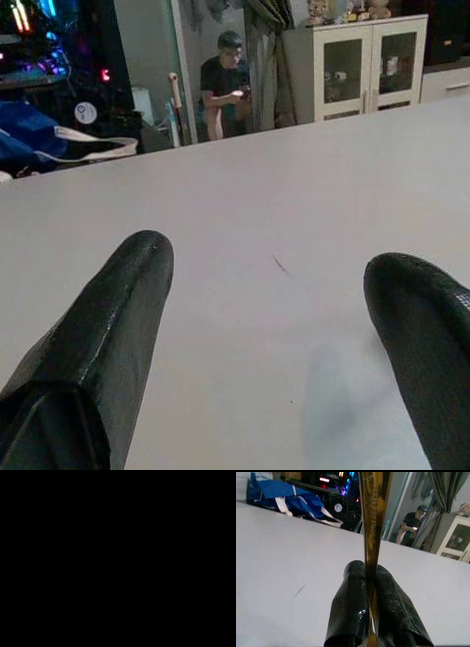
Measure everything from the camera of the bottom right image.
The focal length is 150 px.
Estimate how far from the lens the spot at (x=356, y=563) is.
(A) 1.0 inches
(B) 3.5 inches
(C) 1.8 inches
B

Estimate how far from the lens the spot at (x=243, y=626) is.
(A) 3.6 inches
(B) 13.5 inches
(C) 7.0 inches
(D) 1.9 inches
C

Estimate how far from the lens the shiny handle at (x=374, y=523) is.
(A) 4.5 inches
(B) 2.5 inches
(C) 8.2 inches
B

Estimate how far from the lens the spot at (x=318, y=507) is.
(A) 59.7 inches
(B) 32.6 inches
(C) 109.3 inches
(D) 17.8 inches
B

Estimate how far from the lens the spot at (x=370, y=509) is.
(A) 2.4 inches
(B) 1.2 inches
A

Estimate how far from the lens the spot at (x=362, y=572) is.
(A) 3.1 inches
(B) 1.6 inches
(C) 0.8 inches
A

